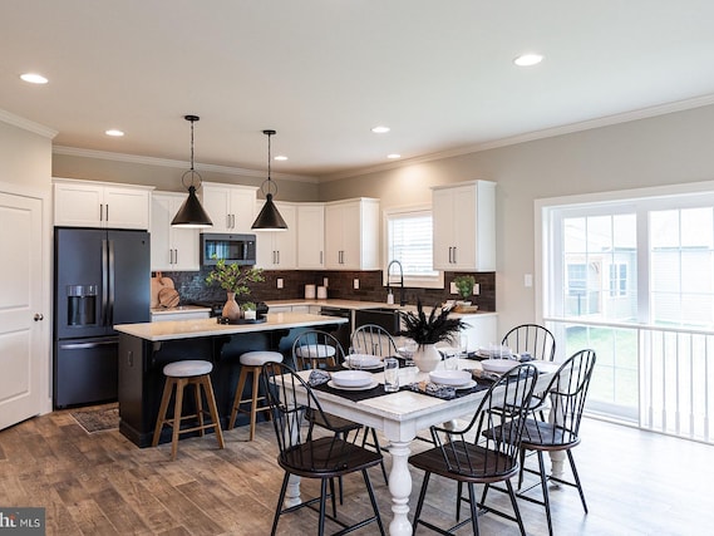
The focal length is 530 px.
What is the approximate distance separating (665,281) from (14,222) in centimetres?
556

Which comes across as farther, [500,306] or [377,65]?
[500,306]

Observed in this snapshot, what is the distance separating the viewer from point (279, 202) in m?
7.16

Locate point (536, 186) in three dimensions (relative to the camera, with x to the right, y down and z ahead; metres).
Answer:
(1.73, -0.79, 5.13)

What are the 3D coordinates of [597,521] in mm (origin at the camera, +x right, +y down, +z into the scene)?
(1290, 1357, 2850)

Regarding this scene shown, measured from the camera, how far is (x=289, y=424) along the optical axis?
113 inches

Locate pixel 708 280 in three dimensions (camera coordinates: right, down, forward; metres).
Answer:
(2.75, 0.10, 4.16)

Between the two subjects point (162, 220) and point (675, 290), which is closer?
point (675, 290)

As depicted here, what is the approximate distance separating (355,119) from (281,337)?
6.73 ft

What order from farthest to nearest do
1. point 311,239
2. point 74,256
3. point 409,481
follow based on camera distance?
point 311,239
point 74,256
point 409,481

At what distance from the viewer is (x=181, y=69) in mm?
3442

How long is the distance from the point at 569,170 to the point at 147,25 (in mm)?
3702

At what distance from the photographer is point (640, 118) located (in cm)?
439

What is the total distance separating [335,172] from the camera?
7373 mm

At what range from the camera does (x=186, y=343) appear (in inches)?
170

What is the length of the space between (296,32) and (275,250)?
175 inches

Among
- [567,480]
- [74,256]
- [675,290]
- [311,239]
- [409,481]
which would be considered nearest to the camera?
[409,481]

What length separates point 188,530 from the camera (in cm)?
280

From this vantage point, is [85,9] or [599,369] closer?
[85,9]

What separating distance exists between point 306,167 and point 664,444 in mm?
4987

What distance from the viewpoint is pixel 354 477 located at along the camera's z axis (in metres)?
3.46

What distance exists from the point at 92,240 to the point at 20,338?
111 cm

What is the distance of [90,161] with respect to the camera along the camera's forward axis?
5885 millimetres
